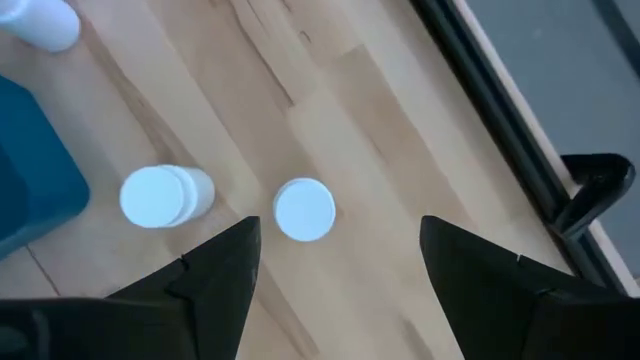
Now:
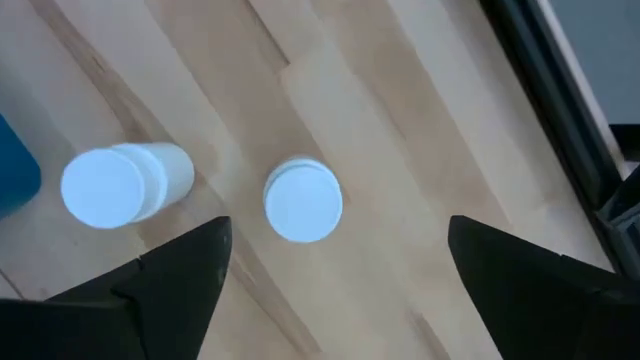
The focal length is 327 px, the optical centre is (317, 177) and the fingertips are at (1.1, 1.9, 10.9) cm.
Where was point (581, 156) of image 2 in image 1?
[536, 180]
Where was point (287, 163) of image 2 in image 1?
[291, 181]
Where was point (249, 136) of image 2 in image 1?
[261, 161]
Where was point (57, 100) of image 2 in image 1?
[108, 132]
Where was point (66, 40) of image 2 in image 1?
[118, 84]
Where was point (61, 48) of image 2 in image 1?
[114, 91]
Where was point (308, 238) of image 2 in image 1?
[307, 237]
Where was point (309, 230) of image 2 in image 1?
[309, 229]
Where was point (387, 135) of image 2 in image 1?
[374, 161]
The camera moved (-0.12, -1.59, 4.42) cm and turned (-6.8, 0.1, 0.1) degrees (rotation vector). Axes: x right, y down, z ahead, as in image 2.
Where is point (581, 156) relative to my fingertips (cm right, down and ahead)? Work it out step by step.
In image 1: (536, 180)
Lens distortion: small
With the camera's turn undone = (536, 180) rotated by (6.8, -0.1, -0.1) degrees = (536, 141)
Disparity in x = 536 − 581 = -45 px
Pixels from centre = 536 − 317 = 219 px
Depth = (focal length × move right − pixels from centre × move ahead) / disparity = (327 × (-0.12) − 219 × 4.42) / (-45) = (-39.24 − 967.98) / (-45) = -1007.22 / (-45) = 22.4 cm
Right of the camera ≈ 18.4 cm
Down from the camera ≈ -1.5 cm
Offset = (right, down, depth) − fingertips = (18.4, -1.5, 22.4) − (1.1, 1.9, 10.9) = (17.3, -3.4, 11.5) cm
Is that point where the fingertips would close? no
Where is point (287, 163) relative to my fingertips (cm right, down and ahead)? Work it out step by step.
In image 1: (291, 181)
Lens distortion: small
With the camera's turn undone = (291, 181) rotated by (6.8, -0.1, -0.1) degrees = (290, 142)
Disparity in y = 142 − 163 = -21 px
Pixels from centre = 142 − 177 = -35 px
Depth = (focal length × move down − pixels from centre × move ahead) / disparity = (327 × (-1.59) − (-35) × 4.42) / (-21) = (-519.93 − (-154.7)) / (-21) = -365.23 / (-21) = 17.4 cm
Right of the camera = (x − centre x) × depth / focal length = (287 − 317) × 17.4 / 327 = -1.6 cm
Down from the camera = (y − centre y) × depth / focal length = (163 − 177) × 17.4 / 327 = -0.7 cm
Offset = (right, down, depth) − fingertips = (-1.6, -0.7, 17.4) − (1.1, 1.9, 10.9) = (-2.7, -2.6, 6.5) cm
Is that point where the fingertips would close? no
